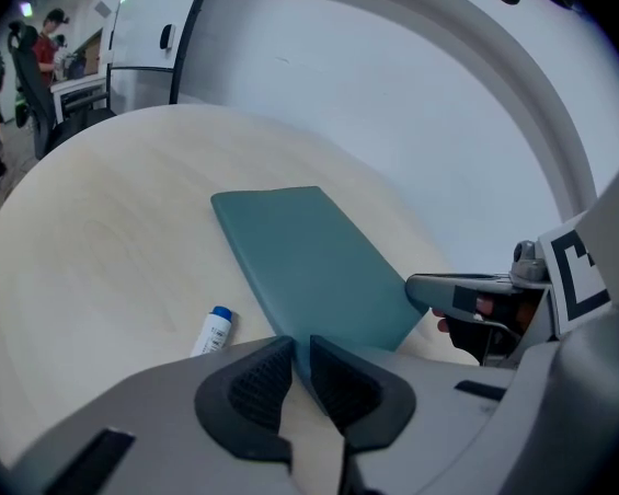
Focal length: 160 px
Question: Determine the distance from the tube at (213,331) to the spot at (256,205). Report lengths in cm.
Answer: ~11.7cm

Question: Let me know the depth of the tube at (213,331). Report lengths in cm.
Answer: Roughly 8.4cm.

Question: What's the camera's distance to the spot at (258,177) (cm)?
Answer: Its depth is about 21.9cm.

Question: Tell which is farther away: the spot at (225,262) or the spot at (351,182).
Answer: The spot at (351,182) sits farther back.

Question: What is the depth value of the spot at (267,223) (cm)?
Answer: The depth is 14.9cm.

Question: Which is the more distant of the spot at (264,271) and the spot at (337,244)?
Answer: Probably the spot at (337,244).

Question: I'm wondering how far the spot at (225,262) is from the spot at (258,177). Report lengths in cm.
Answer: They're about 14.6cm apart.

